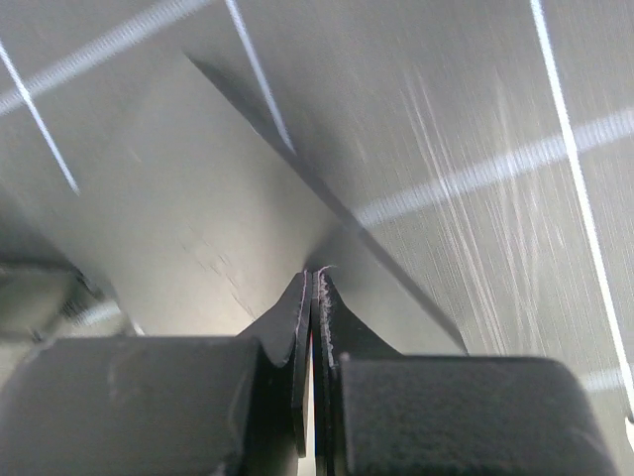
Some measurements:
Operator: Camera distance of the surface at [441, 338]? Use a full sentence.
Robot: In camera coordinates, the surface at [441, 338] has a depth of 163mm.
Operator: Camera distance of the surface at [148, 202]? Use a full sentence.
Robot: In camera coordinates, the surface at [148, 202] has a depth of 156mm.
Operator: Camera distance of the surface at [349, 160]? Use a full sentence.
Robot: In camera coordinates, the surface at [349, 160] has a depth of 162mm.
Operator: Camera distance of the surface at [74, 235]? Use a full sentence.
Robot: In camera coordinates, the surface at [74, 235] has a depth of 167mm.
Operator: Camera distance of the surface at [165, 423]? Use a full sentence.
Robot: In camera coordinates, the surface at [165, 423] has a depth of 30mm.
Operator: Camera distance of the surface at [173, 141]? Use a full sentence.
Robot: In camera coordinates, the surface at [173, 141] has a depth of 148mm.
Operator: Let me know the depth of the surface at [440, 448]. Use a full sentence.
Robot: Measured from the camera, the surface at [440, 448] is 29mm away.
